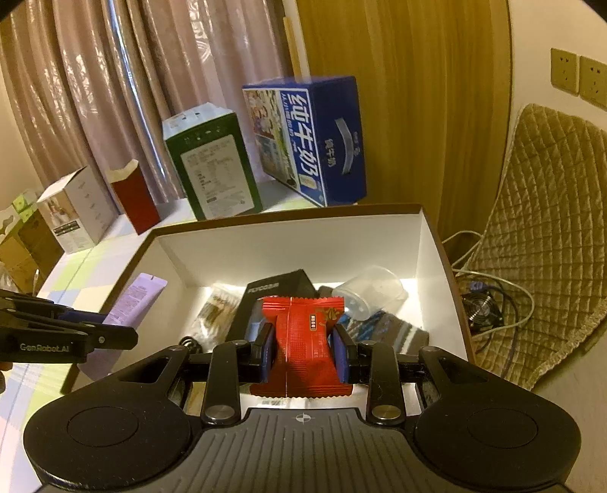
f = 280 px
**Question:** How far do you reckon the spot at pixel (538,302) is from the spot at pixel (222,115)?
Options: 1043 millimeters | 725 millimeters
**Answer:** 725 millimeters

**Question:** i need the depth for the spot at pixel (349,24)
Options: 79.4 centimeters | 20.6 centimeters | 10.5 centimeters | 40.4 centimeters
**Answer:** 40.4 centimeters

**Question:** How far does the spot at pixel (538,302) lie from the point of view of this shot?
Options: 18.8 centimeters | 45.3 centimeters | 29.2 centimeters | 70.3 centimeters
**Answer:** 45.3 centimeters

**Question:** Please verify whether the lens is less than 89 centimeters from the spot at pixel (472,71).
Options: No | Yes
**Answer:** Yes

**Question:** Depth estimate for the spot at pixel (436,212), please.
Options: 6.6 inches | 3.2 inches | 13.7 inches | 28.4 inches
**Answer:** 28.4 inches

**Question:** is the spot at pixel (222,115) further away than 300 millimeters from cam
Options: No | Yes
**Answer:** Yes

